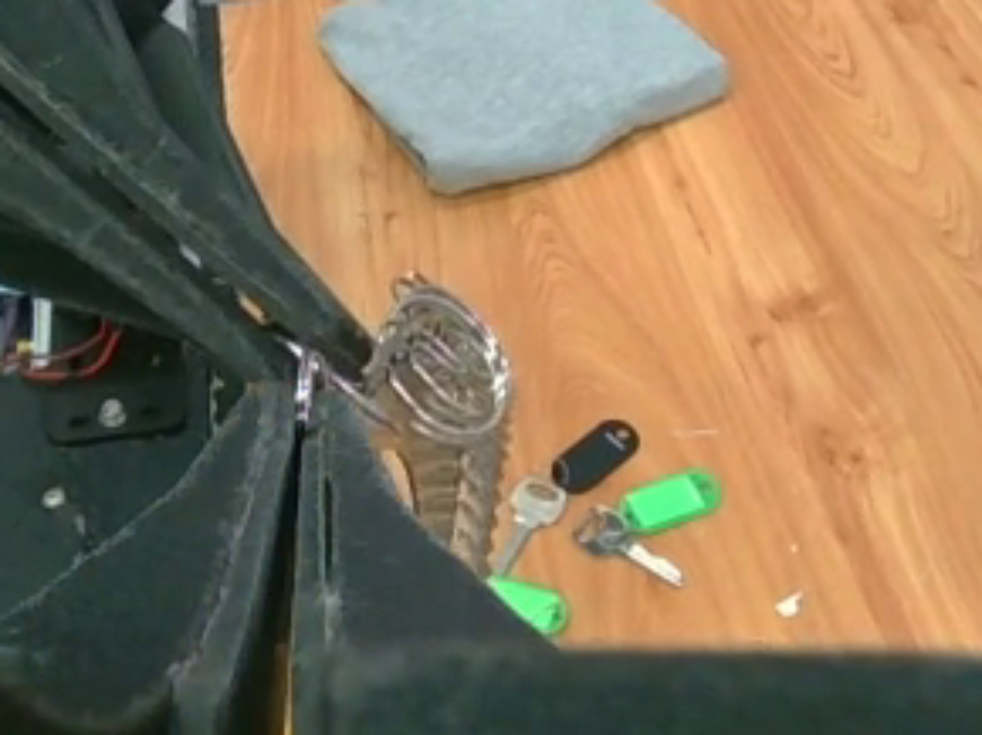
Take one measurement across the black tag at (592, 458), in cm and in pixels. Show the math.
Real size ≈ 4.5 cm
Endpoints: (560, 486), (629, 426)
Apparent size = √((629 - 560)² + (486 - 426)²) = 91 px
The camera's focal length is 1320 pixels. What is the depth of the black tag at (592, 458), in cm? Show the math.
Depth = focal length · real size / apparent size = 1320 · 4.5 / 91 = 65.3 cm
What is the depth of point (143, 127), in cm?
16.0
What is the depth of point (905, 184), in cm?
72.3
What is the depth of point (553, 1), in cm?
82.5
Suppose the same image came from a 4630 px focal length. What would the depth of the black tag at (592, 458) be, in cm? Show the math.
Depth = focal length · real size / apparent size = 4630 · 4.5 / 91 = 229.0 cm
